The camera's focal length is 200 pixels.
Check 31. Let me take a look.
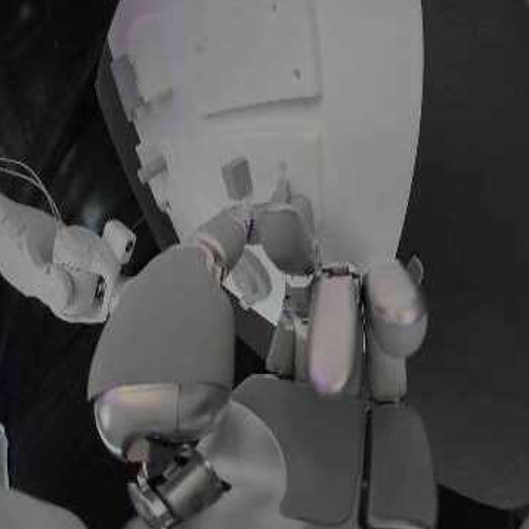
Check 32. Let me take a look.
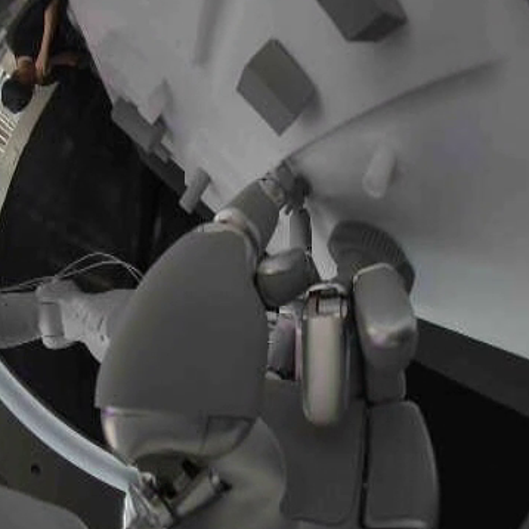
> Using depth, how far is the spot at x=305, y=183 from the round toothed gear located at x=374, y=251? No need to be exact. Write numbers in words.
fifty-six millimetres
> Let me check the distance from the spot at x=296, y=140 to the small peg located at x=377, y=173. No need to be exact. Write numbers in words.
forty-one millimetres
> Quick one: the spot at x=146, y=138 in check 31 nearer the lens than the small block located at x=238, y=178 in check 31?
no
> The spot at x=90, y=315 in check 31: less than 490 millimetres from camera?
yes
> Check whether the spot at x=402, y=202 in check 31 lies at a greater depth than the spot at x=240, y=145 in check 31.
no
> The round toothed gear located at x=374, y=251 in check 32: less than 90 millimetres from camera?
no
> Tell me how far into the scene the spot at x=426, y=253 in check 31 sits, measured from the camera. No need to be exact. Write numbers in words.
one hundred millimetres
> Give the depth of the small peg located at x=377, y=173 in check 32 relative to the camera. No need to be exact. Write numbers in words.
sixty-six millimetres
